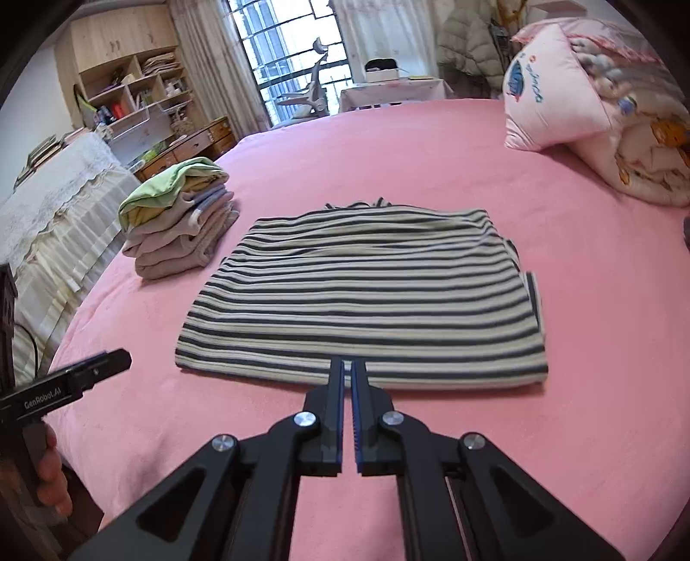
Question: I'd like the distance from the camera to the bedspread near (x=560, y=302). Use cm.
Answer: 24.6 cm.

Question: I'd like the distance from the camera to the surface at (x=256, y=260). Use cm.
Answer: 41.9 cm.

Question: I'd like the distance from the camera to the striped garment near (x=366, y=280). Use cm.
Answer: 33.5 cm.

Question: I'd like the distance from the camera to the surface at (x=184, y=237). Use cm.
Answer: 43.9 cm.

Question: I'd like the distance from the camera to the surface at (x=137, y=243). Use cm.
Answer: 42.9 cm.

